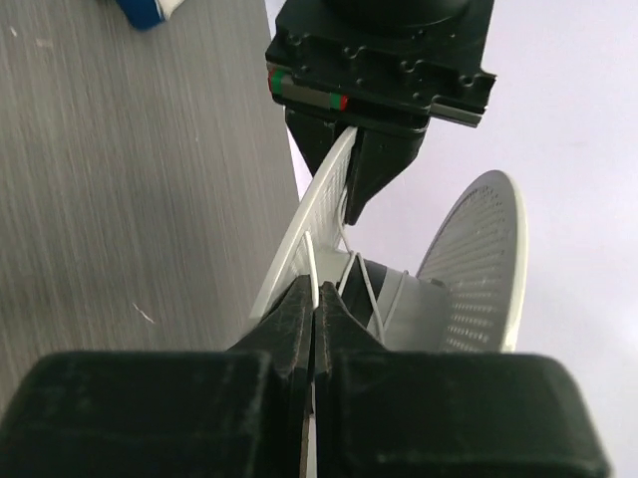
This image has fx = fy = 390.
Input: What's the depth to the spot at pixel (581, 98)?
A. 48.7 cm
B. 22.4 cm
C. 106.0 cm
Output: A
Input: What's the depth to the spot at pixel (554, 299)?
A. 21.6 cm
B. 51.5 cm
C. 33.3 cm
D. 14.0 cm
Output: B
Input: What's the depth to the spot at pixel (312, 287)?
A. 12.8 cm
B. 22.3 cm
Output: A
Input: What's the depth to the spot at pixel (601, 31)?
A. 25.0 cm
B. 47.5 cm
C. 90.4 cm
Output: B
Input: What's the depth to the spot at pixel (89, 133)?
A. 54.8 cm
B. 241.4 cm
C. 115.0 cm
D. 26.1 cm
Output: D
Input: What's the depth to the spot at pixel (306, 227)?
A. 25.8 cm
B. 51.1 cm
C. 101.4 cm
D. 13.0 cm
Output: D
